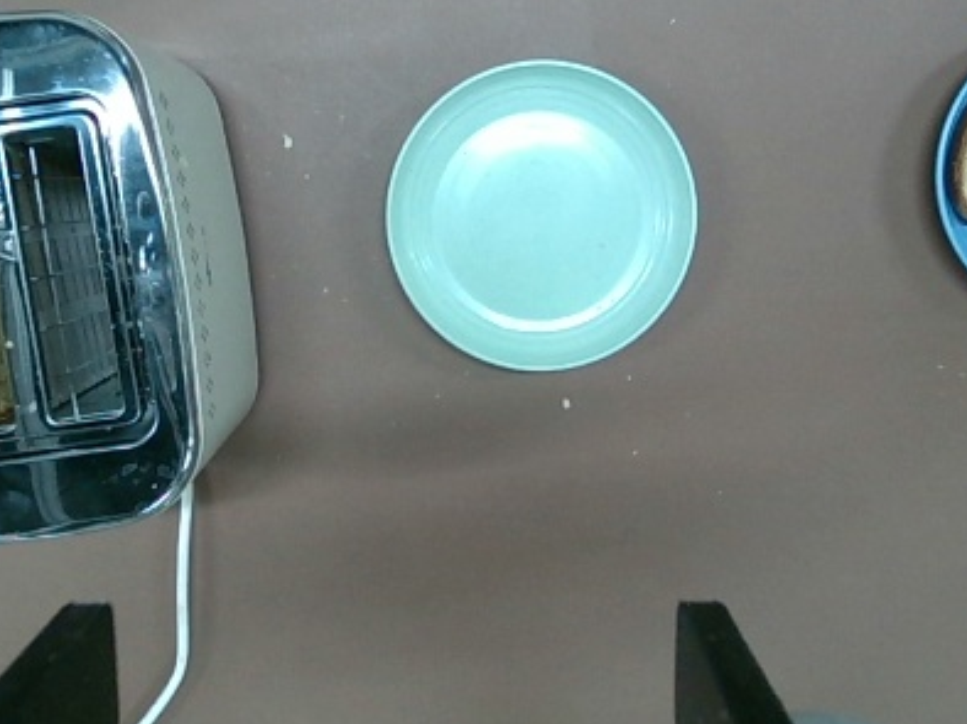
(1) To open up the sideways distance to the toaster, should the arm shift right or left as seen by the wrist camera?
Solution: right
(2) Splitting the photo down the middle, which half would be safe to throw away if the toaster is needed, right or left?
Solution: right
